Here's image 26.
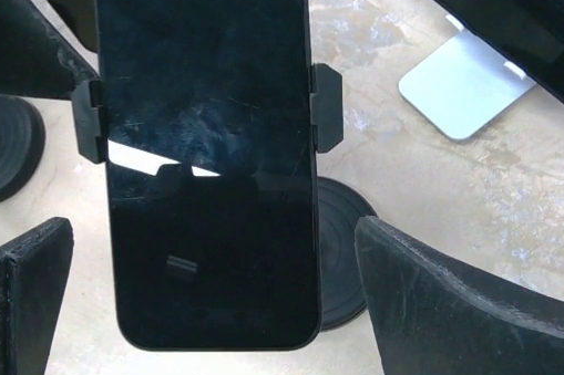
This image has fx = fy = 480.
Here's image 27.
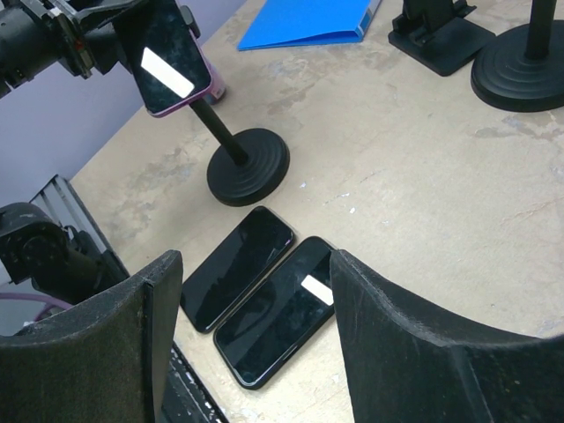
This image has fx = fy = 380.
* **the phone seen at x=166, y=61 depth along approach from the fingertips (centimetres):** 26.8
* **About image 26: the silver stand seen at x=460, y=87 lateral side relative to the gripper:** right
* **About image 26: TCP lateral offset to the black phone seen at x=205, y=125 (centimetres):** 0.3 left
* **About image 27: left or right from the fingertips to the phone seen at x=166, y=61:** left
